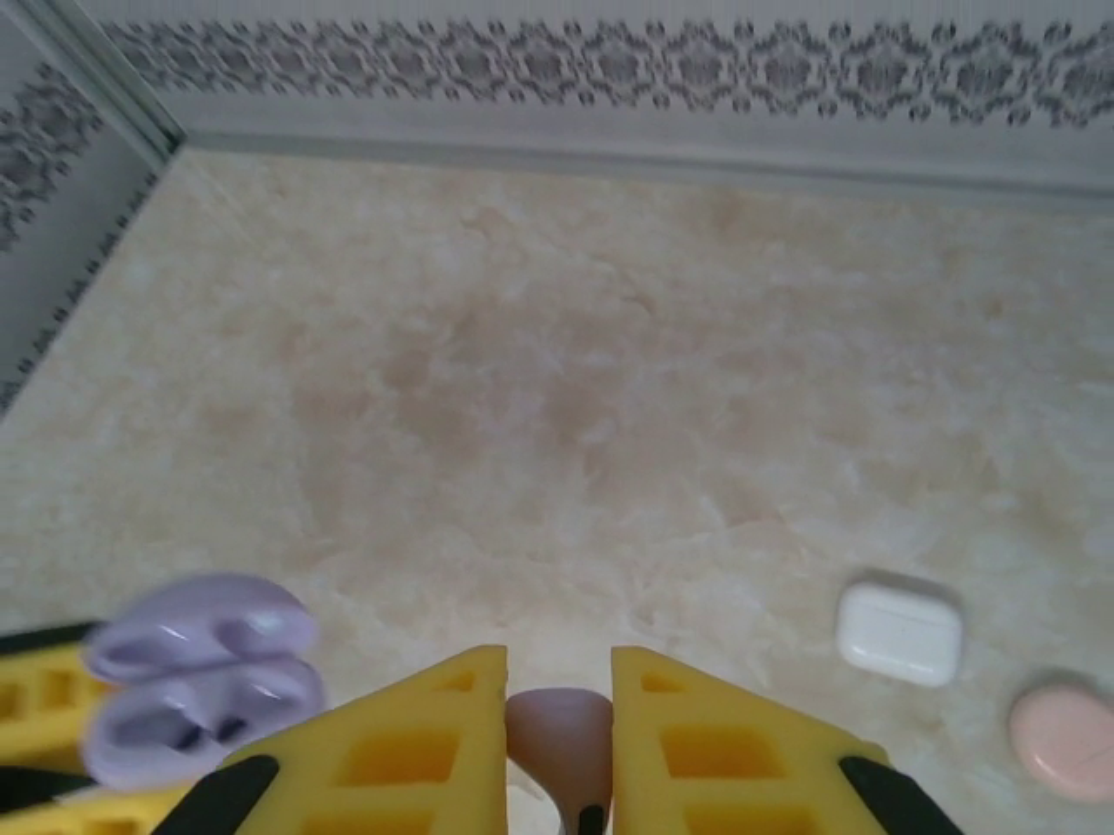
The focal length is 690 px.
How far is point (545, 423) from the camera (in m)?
0.47
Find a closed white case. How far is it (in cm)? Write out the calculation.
Position in the image: (899, 630)
Edges: (889, 676), (909, 593)
Size in the image = √((909 - 889)² + (676 - 593)²) = 85 px
Actual size ≈ 4.4 cm
Depth = focal length · actual size / size in the image = 690 · 4.4 / 85 = 35.7 cm
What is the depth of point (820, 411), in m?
0.43
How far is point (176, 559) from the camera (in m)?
0.48
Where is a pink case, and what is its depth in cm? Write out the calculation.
Position in the image: (1062, 734)
Edges: (1060, 686), (1060, 794)
Size in the image = 794 - 686 = 108 px
Actual size ≈ 4.7 cm
Depth = focal length · actual size / size in the image = 690 · 4.7 / 108 = 30.0 cm
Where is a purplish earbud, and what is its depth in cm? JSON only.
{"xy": [559, 733], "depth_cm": 8.8}
